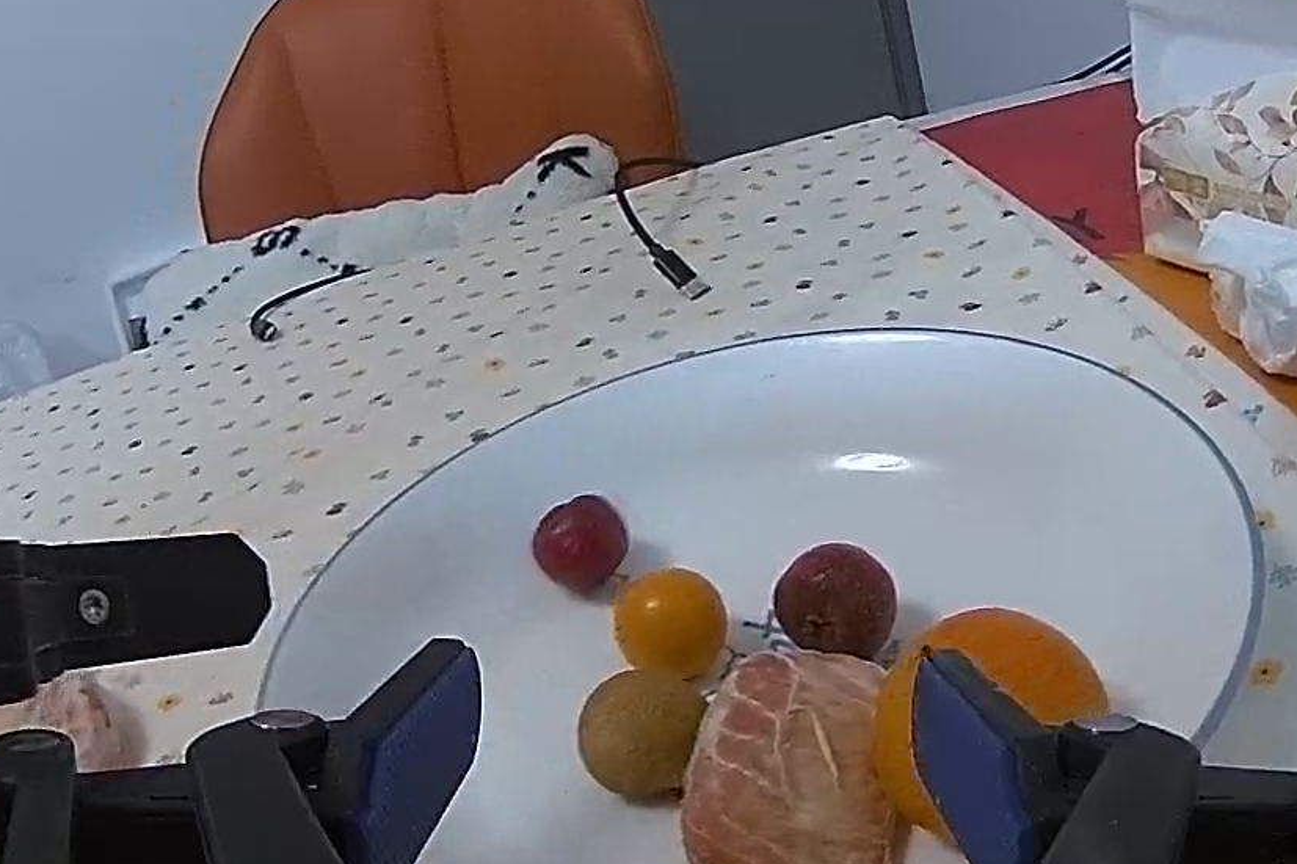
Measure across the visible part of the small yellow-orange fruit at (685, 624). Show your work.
True size ≈ 2.6 cm
Endpoints: (612, 624), (728, 624)
Apparent size = 728 - 612 = 116 px
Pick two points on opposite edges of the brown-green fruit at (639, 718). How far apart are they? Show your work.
True size ≈ 2.6 cm
Endpoints: (617, 795), (653, 673)
Apparent size = √((653 - 617)² + (795 - 673)²) = 127 px
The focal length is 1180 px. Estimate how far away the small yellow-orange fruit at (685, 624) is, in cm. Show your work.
Depth = focal length × true size / apparent size = 1180 × 2.6 / 116 = 26.4 cm
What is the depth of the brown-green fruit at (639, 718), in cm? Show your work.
Depth = focal length × true size / apparent size = 1180 × 2.6 / 127 = 24.2 cm
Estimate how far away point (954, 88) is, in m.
1.777
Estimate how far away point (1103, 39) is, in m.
1.289
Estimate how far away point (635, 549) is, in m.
0.304
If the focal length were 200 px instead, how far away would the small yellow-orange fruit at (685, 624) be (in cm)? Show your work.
Depth = focal length × true size / apparent size = 200 × 2.6 / 116 = 4.5 cm
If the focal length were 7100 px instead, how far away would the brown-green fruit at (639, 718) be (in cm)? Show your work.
Depth = focal length × true size / apparent size = 7100 × 2.6 / 127 = 145.4 cm
